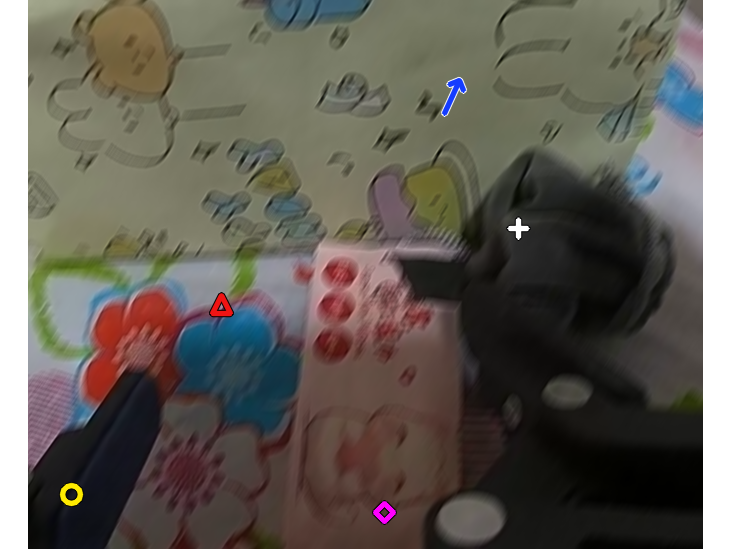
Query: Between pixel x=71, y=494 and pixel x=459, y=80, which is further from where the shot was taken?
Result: Pixel x=459, y=80.
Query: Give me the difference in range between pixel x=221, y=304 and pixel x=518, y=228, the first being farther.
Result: 3.1 cm.
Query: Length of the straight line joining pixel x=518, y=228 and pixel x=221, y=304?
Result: 8.5 cm.
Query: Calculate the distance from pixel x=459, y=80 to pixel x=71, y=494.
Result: 11.2 cm.
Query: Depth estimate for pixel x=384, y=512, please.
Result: 11.1 cm.
